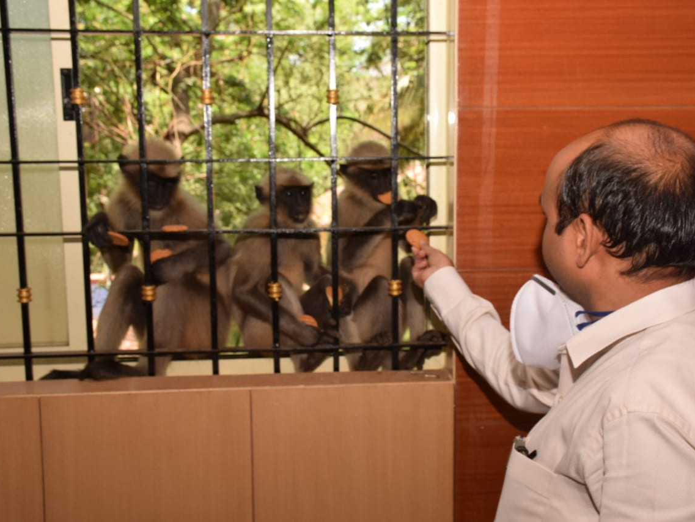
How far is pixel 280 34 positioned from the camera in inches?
92.2

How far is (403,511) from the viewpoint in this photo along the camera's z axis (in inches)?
96.4

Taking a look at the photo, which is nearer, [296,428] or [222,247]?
[296,428]

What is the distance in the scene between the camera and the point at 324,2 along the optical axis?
14.8 ft

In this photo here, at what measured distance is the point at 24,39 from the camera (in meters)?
2.77

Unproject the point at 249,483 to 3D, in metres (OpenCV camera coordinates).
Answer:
(-0.37, 0.84, 2.43)

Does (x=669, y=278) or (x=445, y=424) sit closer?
(x=669, y=278)

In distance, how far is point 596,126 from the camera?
2.29 meters

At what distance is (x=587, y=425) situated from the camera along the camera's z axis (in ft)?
3.83

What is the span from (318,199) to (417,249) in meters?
2.70

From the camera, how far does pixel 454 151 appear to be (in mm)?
2340

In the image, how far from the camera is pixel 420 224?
9.09ft

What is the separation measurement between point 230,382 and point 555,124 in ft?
5.07

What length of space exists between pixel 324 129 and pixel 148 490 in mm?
3090

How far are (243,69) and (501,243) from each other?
3.13 metres

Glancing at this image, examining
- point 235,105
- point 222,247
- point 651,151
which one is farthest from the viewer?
point 235,105

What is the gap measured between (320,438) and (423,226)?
2.99 ft

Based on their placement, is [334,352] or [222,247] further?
[222,247]

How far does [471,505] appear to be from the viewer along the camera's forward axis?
244 cm

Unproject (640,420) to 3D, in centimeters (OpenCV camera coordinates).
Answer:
(48, 26, 105)

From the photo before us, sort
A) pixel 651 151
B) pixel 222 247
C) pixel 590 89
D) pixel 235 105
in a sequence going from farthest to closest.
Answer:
pixel 235 105, pixel 222 247, pixel 590 89, pixel 651 151

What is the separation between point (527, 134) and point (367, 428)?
4.06 feet

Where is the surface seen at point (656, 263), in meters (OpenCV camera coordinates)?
(0.58, 0.00, 1.18)
